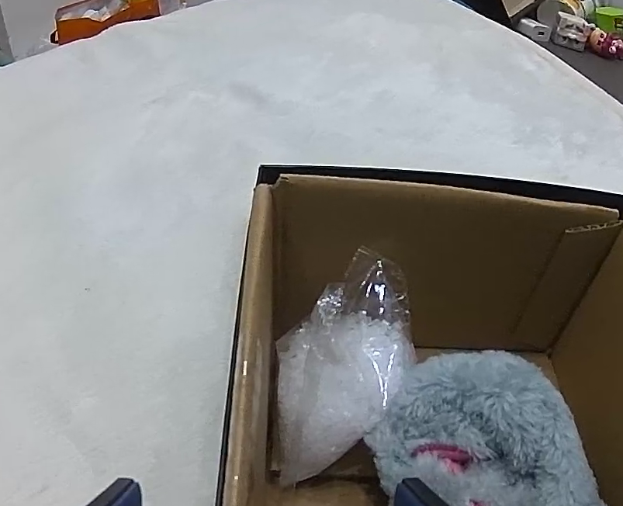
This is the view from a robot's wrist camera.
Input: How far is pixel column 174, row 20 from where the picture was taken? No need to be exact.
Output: Its depth is about 61 cm.
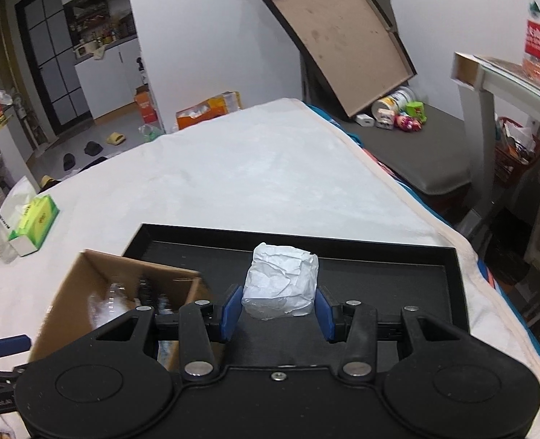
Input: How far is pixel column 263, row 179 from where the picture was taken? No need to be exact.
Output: Its depth is about 46 cm.
